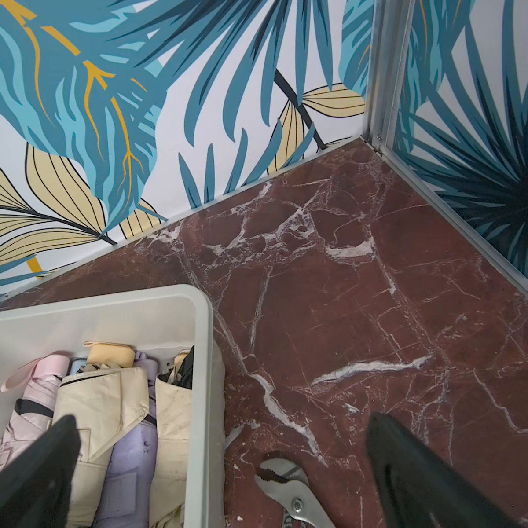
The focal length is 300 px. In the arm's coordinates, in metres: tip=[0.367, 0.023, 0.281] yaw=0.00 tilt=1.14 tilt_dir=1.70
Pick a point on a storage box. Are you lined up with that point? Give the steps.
Storage box: pixel (159, 320)
Going straight down, the gripper lands at: (297, 483)
Offset right in the image: about -0.119 m
Offset up in the image: about 0.129 m
Image right, in the arm's axes = (cos(yaw), sin(yaw)) = (cos(0.00), sin(0.00)) = (1.000, 0.000)
Image up, in the arm's axes = (-sin(yaw), cos(yaw)) = (0.000, 1.000)
Move = offset right * image right + offset up * image up = -0.119 * (1.000, 0.000) + 0.129 * (0.000, 1.000) = (-0.119, 0.129) m
New position = tip + move = (0.367, 0.023) + (-0.119, 0.129) = (0.248, 0.152) m
Distance to move = sqrt((-0.119)^2 + 0.129^2) = 0.176 m
Lined up (within 0.02 m)? 0.176 >= 0.02, so no
